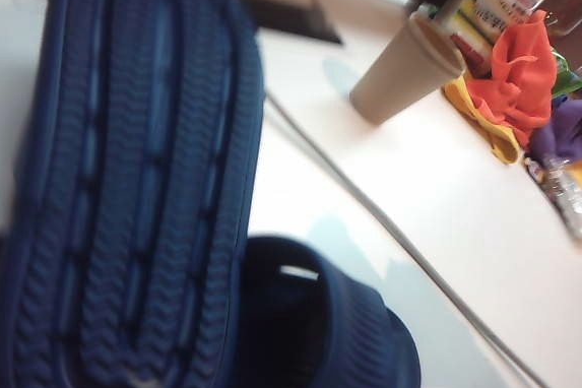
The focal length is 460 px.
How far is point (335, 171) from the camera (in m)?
0.42
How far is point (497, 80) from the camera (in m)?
0.71
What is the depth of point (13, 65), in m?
0.27
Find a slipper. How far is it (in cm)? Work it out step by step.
Pixel: (116, 285)
Edges: (15, 207), (244, 236)
Apparent size = √((244 − 15)² + (236 − 207)²) = 231 px
Physical size ≈ 9.4 cm
Depth = focal length × physical size / apparent size = 460 × 9.4 / 231 = 18.7 cm
